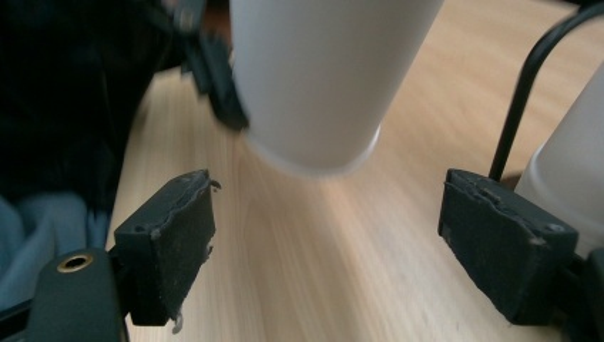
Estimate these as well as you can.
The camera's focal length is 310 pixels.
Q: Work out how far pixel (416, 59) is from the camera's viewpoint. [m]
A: approximately 0.385 meters
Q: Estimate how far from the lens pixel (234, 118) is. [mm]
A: approximately 129 millimeters
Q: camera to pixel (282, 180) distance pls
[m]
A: approximately 0.276 meters
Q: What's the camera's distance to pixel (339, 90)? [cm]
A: approximately 11.0 centimeters
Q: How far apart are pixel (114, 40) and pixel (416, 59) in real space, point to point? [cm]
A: approximately 33.8 centimeters
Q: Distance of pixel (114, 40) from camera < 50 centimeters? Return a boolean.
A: true
